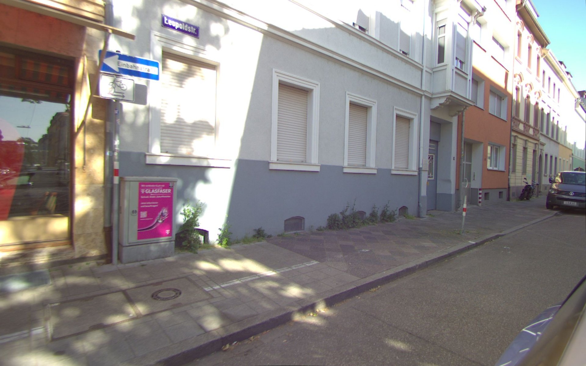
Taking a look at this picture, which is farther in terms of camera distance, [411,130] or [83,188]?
[411,130]

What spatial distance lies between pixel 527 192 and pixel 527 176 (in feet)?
7.47

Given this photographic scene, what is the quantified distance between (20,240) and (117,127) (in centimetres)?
196

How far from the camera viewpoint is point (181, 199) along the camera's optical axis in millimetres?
5227

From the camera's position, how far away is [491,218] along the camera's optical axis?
10698 millimetres

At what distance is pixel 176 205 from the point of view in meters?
4.87

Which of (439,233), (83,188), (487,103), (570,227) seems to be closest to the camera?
(83,188)

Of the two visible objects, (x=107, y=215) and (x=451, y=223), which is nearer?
(x=107, y=215)

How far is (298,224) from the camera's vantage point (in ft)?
23.6

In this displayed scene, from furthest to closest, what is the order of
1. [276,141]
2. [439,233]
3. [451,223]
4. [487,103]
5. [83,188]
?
[487,103], [451,223], [439,233], [276,141], [83,188]

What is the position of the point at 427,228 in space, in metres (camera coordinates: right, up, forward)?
(3.75, -1.29, 8.20)

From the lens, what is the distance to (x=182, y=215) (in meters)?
5.25

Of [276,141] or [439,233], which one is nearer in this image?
[276,141]

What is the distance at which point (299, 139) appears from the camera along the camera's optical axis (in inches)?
285

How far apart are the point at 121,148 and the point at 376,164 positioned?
677 centimetres

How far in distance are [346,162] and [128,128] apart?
5339 millimetres

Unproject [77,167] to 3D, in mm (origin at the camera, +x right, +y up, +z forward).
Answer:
(-3006, 160, 4302)

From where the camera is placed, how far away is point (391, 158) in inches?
378

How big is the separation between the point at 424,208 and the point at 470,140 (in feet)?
20.8

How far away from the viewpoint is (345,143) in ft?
26.6

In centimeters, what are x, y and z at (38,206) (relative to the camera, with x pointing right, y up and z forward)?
(-394, -40, 476)

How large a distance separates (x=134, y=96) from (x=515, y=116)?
20989 mm

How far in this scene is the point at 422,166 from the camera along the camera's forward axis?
35.3ft
